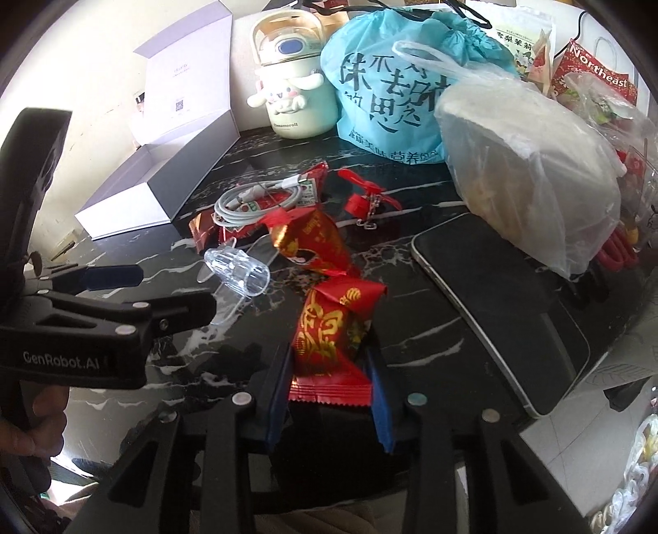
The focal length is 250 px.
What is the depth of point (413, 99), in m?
0.168
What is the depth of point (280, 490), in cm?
9.5
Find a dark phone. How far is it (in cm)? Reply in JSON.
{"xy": [531, 336], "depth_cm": 11.1}
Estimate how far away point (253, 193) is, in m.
0.192
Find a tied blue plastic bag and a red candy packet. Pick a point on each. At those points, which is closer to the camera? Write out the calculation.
Tied blue plastic bag: pixel (389, 97), depth ≈ 16.8 cm
Red candy packet: pixel (334, 321), depth ≈ 10.7 cm
Compare the depths: 10.7 < 16.8
Closer to the camera: red candy packet
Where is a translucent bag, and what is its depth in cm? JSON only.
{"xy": [529, 167], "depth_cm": 9.4}
